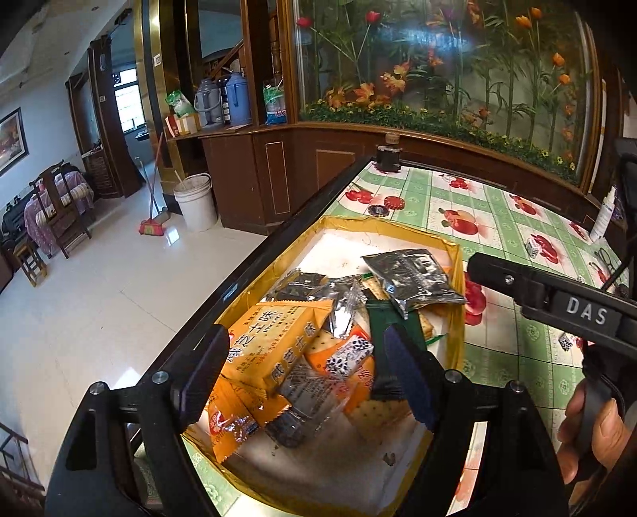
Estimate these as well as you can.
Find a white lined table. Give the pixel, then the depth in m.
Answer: I can't tell, because I don't see any white lined table.
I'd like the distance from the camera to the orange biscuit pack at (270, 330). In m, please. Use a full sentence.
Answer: The scene depth at the orange biscuit pack at (270, 330) is 0.18 metres.
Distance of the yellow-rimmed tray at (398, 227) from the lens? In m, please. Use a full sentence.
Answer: Looking through the camera, the yellow-rimmed tray at (398, 227) is about 0.28 metres away.
